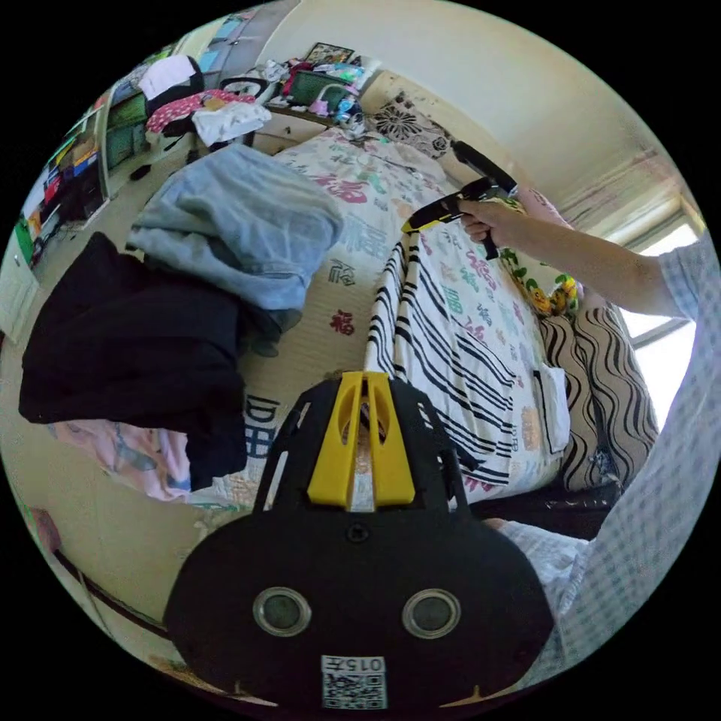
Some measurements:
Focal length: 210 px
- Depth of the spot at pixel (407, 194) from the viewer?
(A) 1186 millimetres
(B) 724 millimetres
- (B)
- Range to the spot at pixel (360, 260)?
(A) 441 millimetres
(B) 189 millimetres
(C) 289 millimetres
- (A)
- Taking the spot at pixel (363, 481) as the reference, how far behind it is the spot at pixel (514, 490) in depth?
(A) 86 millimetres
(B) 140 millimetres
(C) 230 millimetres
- (C)
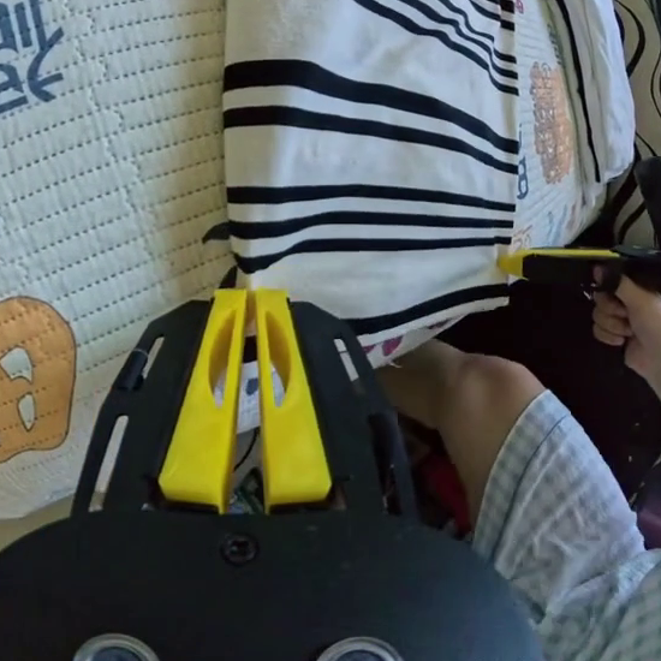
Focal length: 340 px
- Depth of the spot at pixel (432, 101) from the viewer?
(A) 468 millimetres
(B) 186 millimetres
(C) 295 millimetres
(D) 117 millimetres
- (B)
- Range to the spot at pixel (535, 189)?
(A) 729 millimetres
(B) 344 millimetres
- (B)
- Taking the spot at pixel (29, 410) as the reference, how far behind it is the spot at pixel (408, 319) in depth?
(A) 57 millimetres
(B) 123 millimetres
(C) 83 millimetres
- (B)
